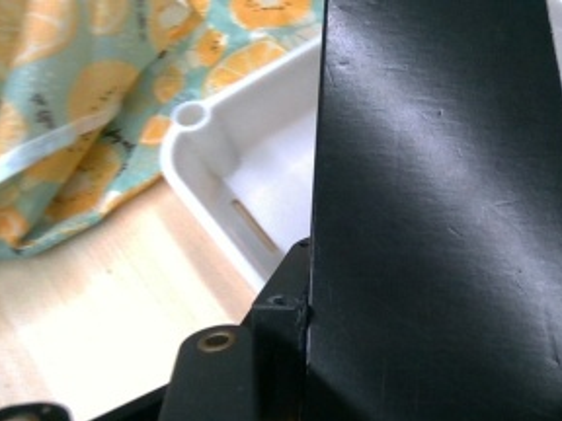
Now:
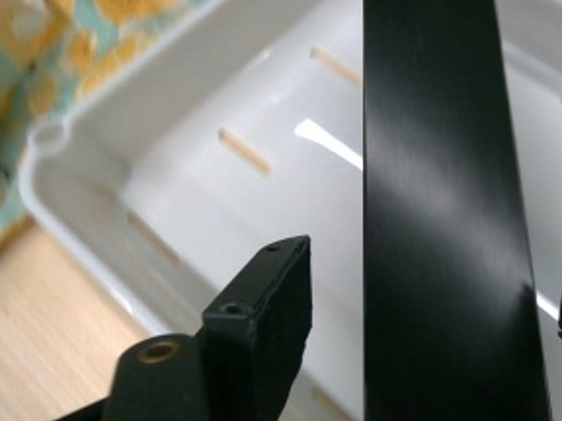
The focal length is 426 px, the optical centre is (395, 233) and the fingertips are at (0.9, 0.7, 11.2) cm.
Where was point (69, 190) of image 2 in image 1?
[193, 165]
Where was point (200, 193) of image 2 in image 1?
[299, 189]
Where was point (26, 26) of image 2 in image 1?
[169, 18]
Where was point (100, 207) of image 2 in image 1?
[210, 186]
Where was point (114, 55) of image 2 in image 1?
[244, 54]
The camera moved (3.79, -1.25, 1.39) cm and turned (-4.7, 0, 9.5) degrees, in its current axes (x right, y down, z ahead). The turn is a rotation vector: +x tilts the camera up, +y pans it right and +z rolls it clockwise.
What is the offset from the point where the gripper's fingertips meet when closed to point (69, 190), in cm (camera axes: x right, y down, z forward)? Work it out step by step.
Match in image 1: (193, 165)
Lens distortion: small
Corrected for the turn = (193, 165) rotated by (4.7, 0, -9.5) degrees = (179, 164)
Parallax in x = 179 - 69 = 110 px
Pixels from centre = 179 - 395 = -216 px
Depth = (focal length * move right - pixels from centre * move ahead) / parallax = (426 * 3.79 - (-216) * 1.39) / 110 = (1614.54 - (-300.24)) / 110 = 1914.78 / 110 = 17.4 cm
Right of the camera ≈ -13.5 cm
Down from the camera ≈ -1.8 cm
From the fingertips = (right, down, depth) - fingertips = (-13.5, -1.8, 17.4) - (0.9, 0.7, 11.2) = (-14.4, -2.5, 6.2) cm
If I closed now, would that point be between the fingertips? no
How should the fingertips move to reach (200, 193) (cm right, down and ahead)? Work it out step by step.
Match in image 1: (299, 189)
Lens distortion: small
Corrected for the turn = (299, 189) rotated by (4.7, 0, -9.5) degrees = (289, 170)
Parallax in x = 289 - 200 = 89 px
Pixels from centre = 289 - 395 = -106 px
Depth = (focal length * move right - pixels from centre * move ahead) / parallax = (426 * 3.79 - (-106) * 1.39) / 89 = (1614.54 - (-147.34)) / 89 = 1761.88 / 89 = 19.8 cm
Right of the camera = (x - centre x) * depth / focal length = (200 - 395) * 19.8 / 426 = -9.1 cm
Down from the camera = (y - centre y) * depth / focal length = (193 - 233) * 19.8 / 426 = -1.9 cm
From the fingertips = (right, down, depth) - fingertips = (-9.1, -1.9, 19.8) - (0.9, 0.7, 11.2) = (-10.0, -2.6, 8.6) cm
If I closed now, would that point be between the fingertips? no
